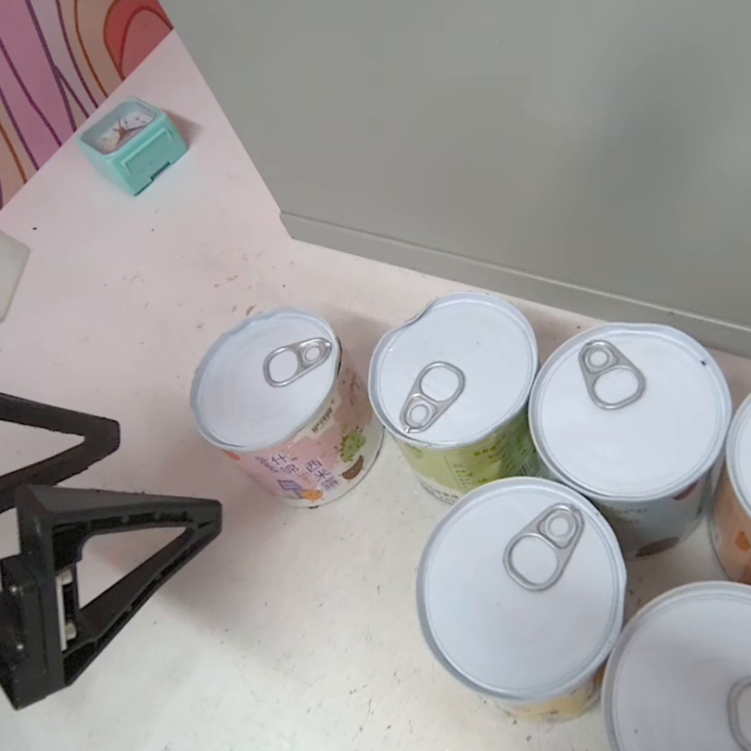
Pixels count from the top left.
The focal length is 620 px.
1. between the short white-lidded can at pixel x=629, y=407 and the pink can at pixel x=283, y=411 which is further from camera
pink can
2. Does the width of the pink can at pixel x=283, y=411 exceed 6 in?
no
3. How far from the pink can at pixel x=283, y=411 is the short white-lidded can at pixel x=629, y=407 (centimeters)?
15.0
